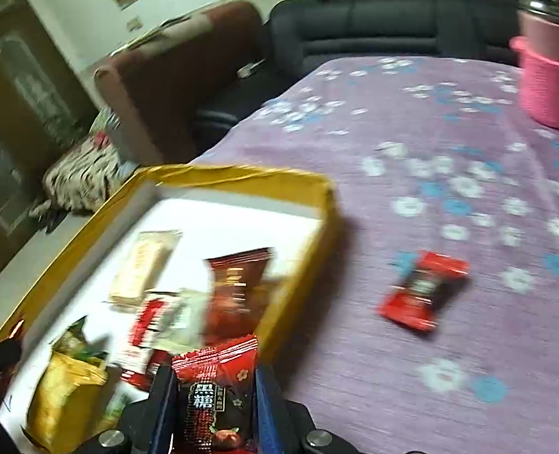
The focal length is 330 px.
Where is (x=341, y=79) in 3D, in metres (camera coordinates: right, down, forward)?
(0.113, -0.251, 0.522)

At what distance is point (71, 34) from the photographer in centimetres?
219.7

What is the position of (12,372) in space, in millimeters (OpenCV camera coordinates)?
(-244, 126, 213)

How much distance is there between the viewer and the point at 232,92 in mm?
1333

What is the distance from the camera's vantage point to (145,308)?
0.753 ft

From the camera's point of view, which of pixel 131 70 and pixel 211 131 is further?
pixel 211 131

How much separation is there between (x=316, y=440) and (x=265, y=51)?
1.697m

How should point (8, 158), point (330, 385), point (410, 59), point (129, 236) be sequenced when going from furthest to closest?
1. point (8, 158)
2. point (410, 59)
3. point (129, 236)
4. point (330, 385)

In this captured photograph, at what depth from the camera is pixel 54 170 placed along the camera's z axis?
2044 mm

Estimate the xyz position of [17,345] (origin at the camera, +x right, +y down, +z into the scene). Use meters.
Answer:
(-0.178, 0.075, 0.165)

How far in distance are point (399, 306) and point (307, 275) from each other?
0.198ft

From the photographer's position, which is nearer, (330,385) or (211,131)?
(330,385)

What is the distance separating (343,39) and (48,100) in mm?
2516

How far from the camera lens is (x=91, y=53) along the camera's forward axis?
230.5cm

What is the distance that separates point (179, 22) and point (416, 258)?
1.419 metres

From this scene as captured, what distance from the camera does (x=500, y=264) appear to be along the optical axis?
0.659ft

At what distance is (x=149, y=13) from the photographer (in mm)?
1827

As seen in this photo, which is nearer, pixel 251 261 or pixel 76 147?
pixel 251 261

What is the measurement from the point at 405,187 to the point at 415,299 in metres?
0.121

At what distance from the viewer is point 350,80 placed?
51.0 centimetres

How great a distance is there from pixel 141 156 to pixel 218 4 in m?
1.077

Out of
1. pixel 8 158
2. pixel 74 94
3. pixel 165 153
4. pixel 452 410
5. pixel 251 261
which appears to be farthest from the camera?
pixel 74 94

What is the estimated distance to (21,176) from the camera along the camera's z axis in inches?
86.76
